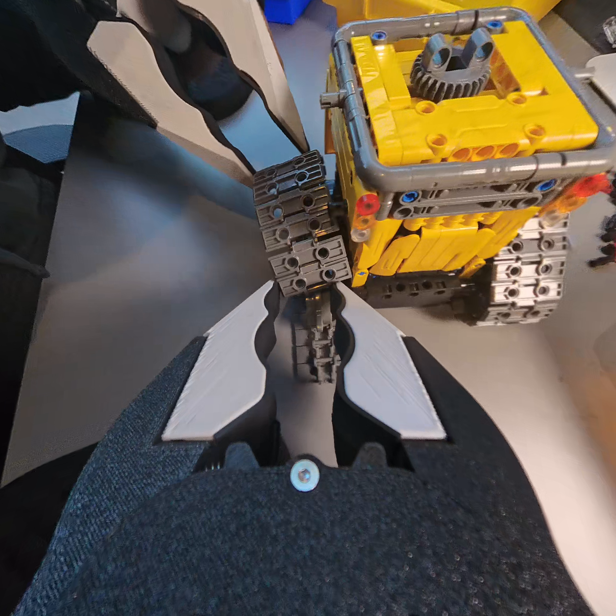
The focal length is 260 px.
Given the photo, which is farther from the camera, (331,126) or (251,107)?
(251,107)

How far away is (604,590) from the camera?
12.8 cm

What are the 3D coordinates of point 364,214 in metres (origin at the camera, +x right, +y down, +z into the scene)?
(0.021, -0.035, 0.098)

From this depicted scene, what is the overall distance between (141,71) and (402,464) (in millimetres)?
197

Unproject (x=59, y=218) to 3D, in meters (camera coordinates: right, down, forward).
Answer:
(-0.226, -0.081, 0.235)

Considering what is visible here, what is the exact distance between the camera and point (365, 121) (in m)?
0.094

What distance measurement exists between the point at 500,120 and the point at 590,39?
405 millimetres

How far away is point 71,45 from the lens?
0.123 metres

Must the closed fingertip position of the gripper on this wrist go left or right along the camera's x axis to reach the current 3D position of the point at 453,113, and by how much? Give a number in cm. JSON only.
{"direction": "right", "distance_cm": 5.0}

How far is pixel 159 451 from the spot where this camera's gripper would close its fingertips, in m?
0.110

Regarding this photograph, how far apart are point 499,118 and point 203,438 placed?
134mm

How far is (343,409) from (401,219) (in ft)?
0.249

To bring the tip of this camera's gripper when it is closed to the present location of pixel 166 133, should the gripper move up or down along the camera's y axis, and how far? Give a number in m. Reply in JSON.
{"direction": "up", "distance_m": 0.080}

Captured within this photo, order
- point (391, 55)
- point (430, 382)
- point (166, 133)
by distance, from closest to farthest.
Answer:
point (430, 382), point (391, 55), point (166, 133)

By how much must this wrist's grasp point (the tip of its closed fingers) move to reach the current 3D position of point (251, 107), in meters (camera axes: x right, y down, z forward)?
(-0.061, -0.203, 0.128)

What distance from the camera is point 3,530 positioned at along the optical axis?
0.133 metres

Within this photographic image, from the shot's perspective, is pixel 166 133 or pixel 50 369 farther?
pixel 50 369

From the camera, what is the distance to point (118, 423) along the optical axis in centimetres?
6.5

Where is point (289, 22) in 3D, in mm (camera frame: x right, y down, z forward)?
(-24, -365, 330)

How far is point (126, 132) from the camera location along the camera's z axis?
27.5cm

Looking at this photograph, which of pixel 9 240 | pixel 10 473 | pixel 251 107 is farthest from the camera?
pixel 251 107

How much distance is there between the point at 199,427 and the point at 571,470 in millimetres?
205

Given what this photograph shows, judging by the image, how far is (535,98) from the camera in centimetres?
9.0

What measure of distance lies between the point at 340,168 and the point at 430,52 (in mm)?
50

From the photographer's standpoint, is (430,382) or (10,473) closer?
(430,382)

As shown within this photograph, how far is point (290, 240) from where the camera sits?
132mm

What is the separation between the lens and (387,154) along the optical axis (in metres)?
0.086
